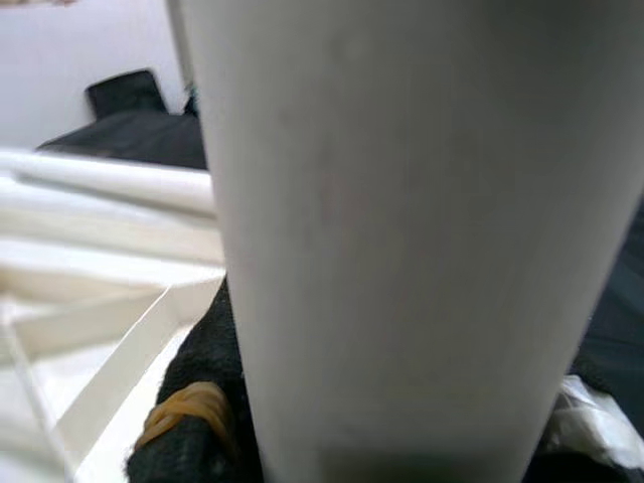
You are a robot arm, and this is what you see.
**Question:** depth check: point <131, 269> vs point <267, 440>, which is farther
**Answer:** point <131, 269>

**Question:** camera to point <31, 412> longer than camera to point <579, 401>? Return a boolean.
**Answer:** True

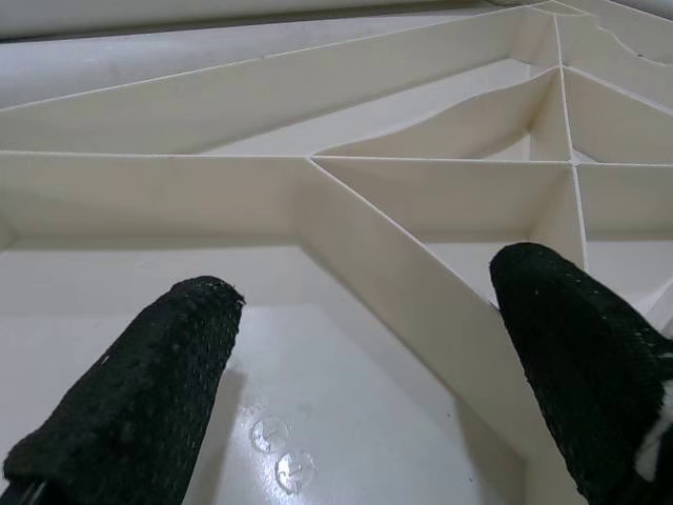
**Question:** depth check: point <114, 184> vs point <247, 462>, which is farther
**Answer:** point <114, 184>

**Question:** camera to point <280, 92> longer than camera to point <493, 223>? Return a boolean.
**Answer:** True

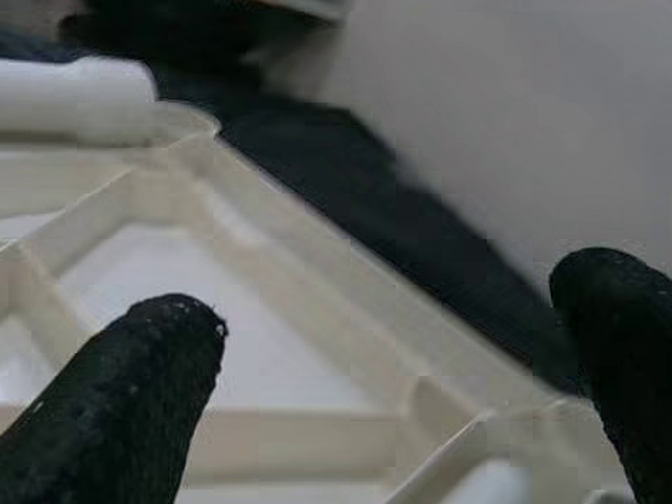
**Question:** depth check: point <140, 383> vs point <338, 467>, which is farther
**Answer:** point <338, 467>

**Question:** camera to point <620, 378> longer than camera to point <154, 247>? Return a boolean.
**Answer:** False

